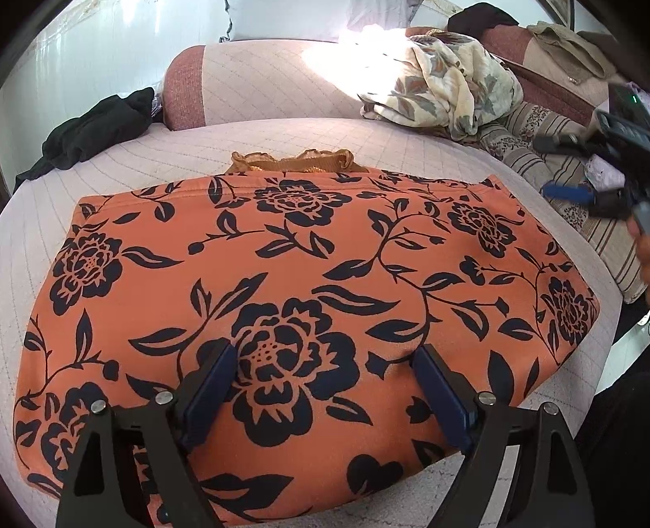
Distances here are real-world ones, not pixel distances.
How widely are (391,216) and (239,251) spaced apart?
0.117 metres

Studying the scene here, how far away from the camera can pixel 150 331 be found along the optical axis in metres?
0.104

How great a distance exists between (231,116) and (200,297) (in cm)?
51.8

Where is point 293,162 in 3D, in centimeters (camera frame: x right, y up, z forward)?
(-3.3, 10.8, 25.5)

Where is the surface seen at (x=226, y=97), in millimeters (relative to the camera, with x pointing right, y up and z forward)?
(-217, 374, 447)

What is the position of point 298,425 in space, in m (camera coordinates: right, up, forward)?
(-0.010, -0.063, 0.085)

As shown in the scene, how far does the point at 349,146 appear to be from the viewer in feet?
1.181

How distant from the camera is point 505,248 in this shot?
0.179m

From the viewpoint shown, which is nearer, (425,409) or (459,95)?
(425,409)

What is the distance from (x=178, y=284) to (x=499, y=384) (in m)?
0.180

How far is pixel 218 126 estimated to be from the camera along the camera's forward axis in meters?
0.436

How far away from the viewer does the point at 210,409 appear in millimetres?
73

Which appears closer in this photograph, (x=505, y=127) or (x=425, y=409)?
(x=425, y=409)

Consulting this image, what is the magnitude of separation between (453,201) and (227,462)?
0.885 feet

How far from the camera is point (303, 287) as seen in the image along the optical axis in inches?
5.36

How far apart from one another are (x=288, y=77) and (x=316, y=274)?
557 mm

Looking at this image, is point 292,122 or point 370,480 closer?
point 370,480

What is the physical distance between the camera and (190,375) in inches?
3.06

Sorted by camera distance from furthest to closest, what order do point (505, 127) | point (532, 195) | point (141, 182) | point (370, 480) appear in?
point (505, 127) → point (532, 195) → point (141, 182) → point (370, 480)

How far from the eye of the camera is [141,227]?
15.4cm

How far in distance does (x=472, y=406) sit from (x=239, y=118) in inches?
24.22

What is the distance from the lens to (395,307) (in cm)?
13.0

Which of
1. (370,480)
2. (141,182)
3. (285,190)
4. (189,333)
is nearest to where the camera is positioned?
(370,480)
